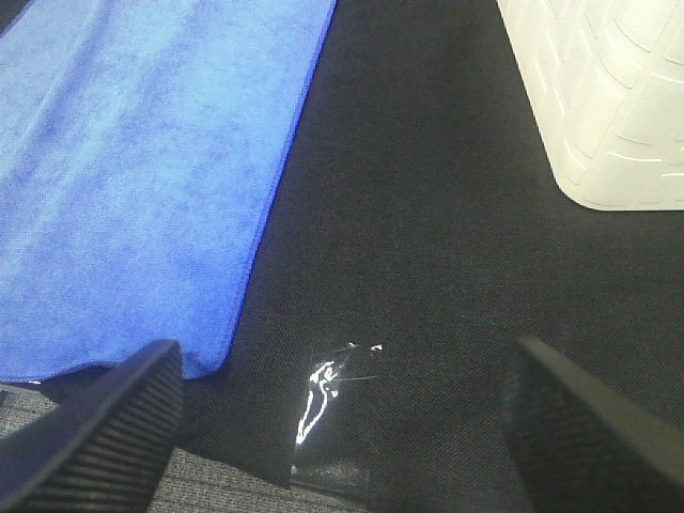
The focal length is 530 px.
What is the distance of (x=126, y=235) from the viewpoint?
39.7 cm

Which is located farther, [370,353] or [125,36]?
[125,36]

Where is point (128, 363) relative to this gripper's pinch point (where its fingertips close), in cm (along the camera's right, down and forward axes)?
(-4.1, -0.7, -1.8)

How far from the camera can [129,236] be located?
0.396m

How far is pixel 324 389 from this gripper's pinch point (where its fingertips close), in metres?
0.224

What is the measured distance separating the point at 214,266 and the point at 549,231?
0.249 meters

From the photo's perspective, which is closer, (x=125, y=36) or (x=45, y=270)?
(x=45, y=270)

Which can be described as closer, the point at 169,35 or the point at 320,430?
the point at 320,430

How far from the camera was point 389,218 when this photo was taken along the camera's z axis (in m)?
0.408

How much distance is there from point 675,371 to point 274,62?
1.344 ft

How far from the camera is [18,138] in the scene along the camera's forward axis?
17.93 inches

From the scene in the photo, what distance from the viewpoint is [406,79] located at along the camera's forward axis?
497mm

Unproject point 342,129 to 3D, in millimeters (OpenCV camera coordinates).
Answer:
(0, -93, 461)

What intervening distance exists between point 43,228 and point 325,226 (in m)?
0.210

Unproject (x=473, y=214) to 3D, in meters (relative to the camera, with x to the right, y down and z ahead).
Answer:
(0.101, -0.018, 0.410)

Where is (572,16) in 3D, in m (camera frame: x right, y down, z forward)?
(0.161, -0.155, 0.379)

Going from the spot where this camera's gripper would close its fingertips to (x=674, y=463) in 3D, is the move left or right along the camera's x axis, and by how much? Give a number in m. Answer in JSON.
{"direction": "right", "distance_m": 0.044}

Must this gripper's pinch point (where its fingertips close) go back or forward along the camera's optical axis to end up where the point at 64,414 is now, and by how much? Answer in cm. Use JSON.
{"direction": "back", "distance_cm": 3.6}

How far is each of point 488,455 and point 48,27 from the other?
558mm

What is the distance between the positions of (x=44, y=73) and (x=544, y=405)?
544 mm

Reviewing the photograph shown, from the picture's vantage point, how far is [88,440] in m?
0.078

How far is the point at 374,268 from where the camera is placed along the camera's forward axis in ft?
1.257

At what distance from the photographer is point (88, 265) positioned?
0.383 m

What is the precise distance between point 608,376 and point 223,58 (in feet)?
1.379

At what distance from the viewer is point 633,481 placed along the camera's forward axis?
0.245 ft
